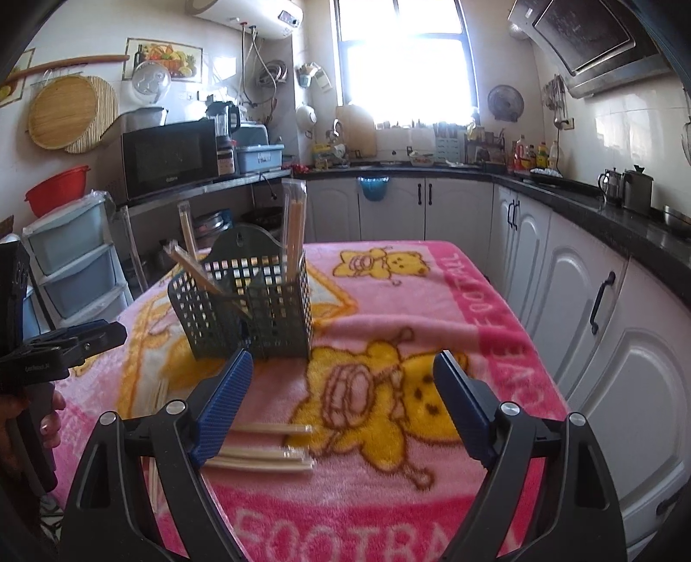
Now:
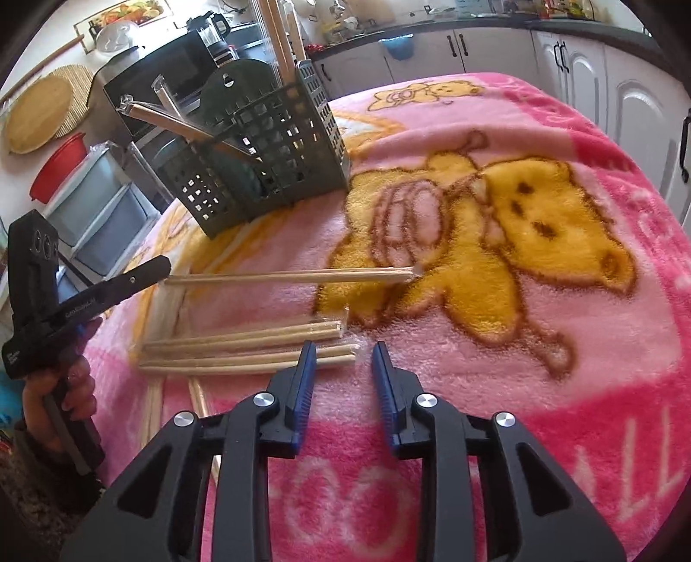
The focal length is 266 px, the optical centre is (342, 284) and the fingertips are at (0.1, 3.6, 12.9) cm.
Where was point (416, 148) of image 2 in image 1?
[363, 334]
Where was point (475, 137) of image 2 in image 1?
[406, 332]
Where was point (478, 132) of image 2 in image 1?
[409, 329]
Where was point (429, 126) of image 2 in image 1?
[376, 315]
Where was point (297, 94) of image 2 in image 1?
[293, 291]
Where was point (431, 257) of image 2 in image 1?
[357, 421]
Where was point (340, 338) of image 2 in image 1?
[301, 461]
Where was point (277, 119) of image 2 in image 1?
[274, 302]
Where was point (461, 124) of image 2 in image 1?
[400, 318]
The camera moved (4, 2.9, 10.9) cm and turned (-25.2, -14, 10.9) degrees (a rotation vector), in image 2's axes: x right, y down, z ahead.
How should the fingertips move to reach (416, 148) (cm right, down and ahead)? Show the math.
In image 1: (363, 334)
Lens distortion: too large to triangulate
Estimated depth ≈ 22.3 cm
Right of the camera ≈ 7.0 cm
Down from the camera ≈ -13.0 cm
Offset = (right, down, depth) - fingertips = (7.0, -13.0, 22.3) - (0.1, 3.6, 12.9) = (6.9, -16.6, 9.4) cm
Between the fingers? no
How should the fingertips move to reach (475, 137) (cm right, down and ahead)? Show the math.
In image 1: (406, 332)
Lens distortion: too large to triangulate
Estimated depth ≈ 19.7 cm
Right of the camera ≈ 12.4 cm
Down from the camera ≈ -13.7 cm
Offset = (right, down, depth) - fingertips = (12.4, -13.7, 19.7) - (0.1, 3.6, 12.9) = (12.3, -17.3, 6.8) cm
Between the fingers? no
